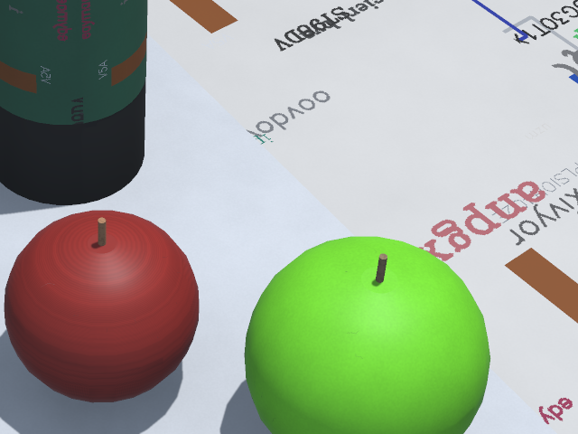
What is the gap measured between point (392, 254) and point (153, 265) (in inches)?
2.97

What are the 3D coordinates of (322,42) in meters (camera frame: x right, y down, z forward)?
(0.014, -0.073, 0.698)

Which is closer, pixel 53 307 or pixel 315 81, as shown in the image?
pixel 53 307

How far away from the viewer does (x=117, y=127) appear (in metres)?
0.602

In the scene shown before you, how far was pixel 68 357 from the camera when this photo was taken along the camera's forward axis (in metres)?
0.518

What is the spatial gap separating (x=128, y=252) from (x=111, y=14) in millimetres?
89

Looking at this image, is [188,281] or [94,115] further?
[94,115]

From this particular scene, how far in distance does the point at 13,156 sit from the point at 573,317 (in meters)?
0.211

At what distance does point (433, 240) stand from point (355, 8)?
140 millimetres

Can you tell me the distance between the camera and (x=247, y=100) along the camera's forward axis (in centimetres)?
66.8

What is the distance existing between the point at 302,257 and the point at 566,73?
218mm

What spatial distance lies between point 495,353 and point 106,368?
0.144m

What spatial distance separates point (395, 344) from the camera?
0.493m

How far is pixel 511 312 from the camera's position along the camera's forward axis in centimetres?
59.7

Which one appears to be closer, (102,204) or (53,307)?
(53,307)

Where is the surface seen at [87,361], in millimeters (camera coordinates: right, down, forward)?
(-63, 45, 518)

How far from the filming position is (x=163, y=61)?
68.1 cm

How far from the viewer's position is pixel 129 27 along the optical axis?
0.575 metres

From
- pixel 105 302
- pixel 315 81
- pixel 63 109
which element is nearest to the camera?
pixel 105 302

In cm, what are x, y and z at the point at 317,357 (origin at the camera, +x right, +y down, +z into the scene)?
(0.8, 4.2, 49.5)

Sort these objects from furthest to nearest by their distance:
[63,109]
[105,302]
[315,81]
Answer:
[315,81], [63,109], [105,302]

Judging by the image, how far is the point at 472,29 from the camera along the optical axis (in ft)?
2.336

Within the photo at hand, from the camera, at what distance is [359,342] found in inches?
19.40
